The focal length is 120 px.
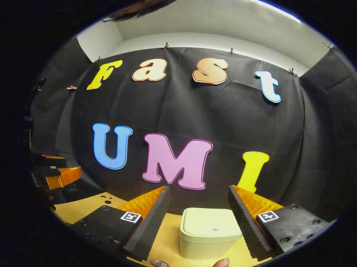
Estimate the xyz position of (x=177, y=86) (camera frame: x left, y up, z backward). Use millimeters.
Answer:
(15, 291, -610)

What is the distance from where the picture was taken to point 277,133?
19.49 inches

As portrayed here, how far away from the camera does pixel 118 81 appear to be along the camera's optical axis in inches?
24.34

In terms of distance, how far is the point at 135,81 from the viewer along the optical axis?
616 millimetres

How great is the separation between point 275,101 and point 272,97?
3.5 centimetres

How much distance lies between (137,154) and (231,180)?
1.744ft

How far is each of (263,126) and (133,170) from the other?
0.779 metres

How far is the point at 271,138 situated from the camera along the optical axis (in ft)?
1.647

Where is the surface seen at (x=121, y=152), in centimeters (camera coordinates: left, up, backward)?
(33.0, -11.8, -62.2)

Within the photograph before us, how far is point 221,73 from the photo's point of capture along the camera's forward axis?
1.908ft

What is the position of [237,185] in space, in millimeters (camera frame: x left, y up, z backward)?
(-309, -322, -529)

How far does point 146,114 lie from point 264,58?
3.324ft

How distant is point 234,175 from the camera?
0.536m

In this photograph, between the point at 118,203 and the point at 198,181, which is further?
the point at 118,203

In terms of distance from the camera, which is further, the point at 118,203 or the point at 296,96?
the point at 118,203

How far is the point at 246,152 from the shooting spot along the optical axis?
522 millimetres

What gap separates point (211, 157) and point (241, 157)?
0.515ft

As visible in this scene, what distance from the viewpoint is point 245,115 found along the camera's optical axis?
1.763 ft

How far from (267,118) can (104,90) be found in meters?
1.012

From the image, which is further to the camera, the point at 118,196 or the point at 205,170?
the point at 118,196

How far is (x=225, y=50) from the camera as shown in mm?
640
